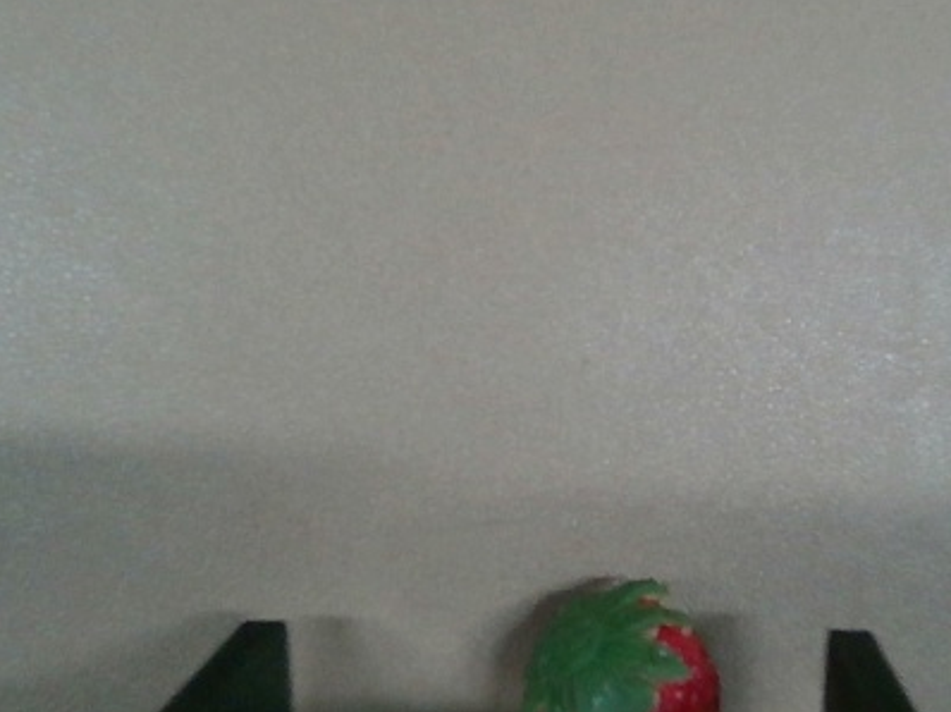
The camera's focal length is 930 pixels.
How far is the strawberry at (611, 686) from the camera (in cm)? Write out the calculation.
True span ~ 3.0 cm
Edge pixels: (526, 686), (718, 686)
Span in the image = 718 - 526 = 192 px
Distance = focal length * true span / span in the image = 930 * 3.0 / 192 = 14.5 cm
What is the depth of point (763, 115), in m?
0.178
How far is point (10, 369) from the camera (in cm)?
14.9
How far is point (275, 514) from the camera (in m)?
0.155
